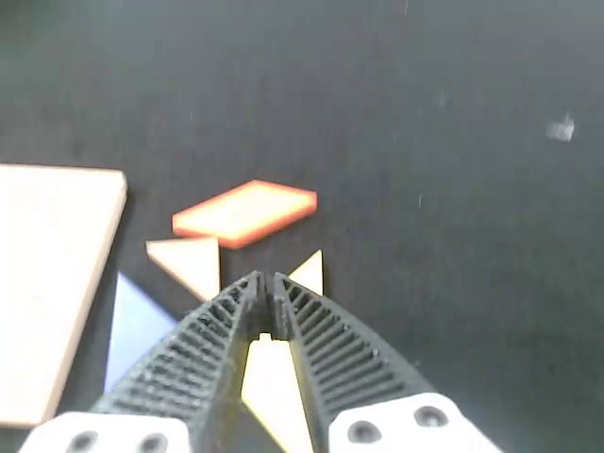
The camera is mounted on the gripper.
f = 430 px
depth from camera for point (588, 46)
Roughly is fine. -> 32 centimetres
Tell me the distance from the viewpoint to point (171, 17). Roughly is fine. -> 33 centimetres
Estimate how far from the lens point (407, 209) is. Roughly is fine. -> 23 centimetres
